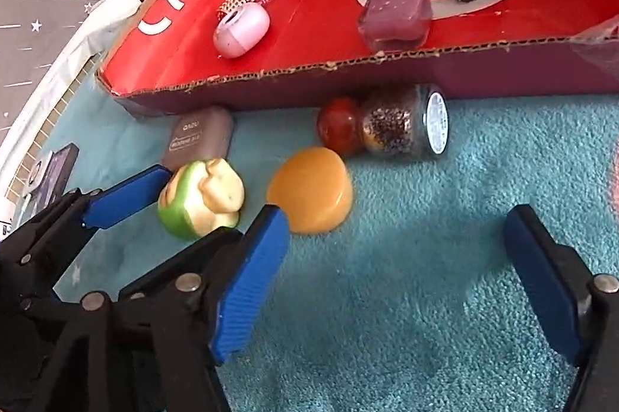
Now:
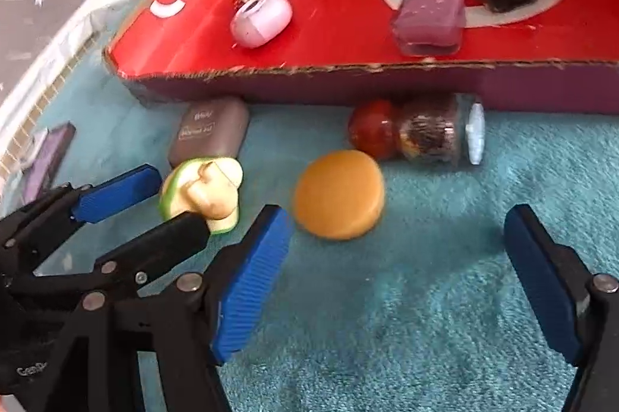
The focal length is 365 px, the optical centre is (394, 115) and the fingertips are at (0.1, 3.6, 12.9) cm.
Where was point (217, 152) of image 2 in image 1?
[206, 158]
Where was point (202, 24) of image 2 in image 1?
[188, 38]
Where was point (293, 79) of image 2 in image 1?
[260, 83]
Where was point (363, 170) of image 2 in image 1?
[330, 166]
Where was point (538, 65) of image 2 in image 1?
[485, 49]
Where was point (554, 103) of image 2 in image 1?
[515, 86]
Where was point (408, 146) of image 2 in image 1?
[370, 140]
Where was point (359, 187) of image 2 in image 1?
[327, 183]
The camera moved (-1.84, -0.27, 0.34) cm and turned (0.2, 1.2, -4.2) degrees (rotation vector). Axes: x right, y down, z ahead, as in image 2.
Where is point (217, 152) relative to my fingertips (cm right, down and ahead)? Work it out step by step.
In image 1: (206, 158)
Lens distortion: too large to triangulate
Depth by eye ~ 17.3 cm
Right of the camera ~ -9.2 cm
Down from the camera ~ 1.9 cm
From the fingertips = (right, down, depth) - fingertips = (-9.2, 1.9, 17.3) - (0.1, 3.6, 12.9) = (-9.3, -1.7, 4.4) cm
If I closed now, would that point be between the fingertips? no
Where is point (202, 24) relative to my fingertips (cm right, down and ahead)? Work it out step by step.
In image 1: (188, 38)
Lens distortion: too large to triangulate
Depth by eye ~ 27.8 cm
Right of the camera ~ -16.6 cm
Down from the camera ~ -7.9 cm
From the fingertips = (right, down, depth) - fingertips = (-16.6, -7.9, 27.8) - (0.1, 3.6, 12.9) = (-16.7, -11.5, 14.9) cm
If I closed now, would that point be between the fingertips? no
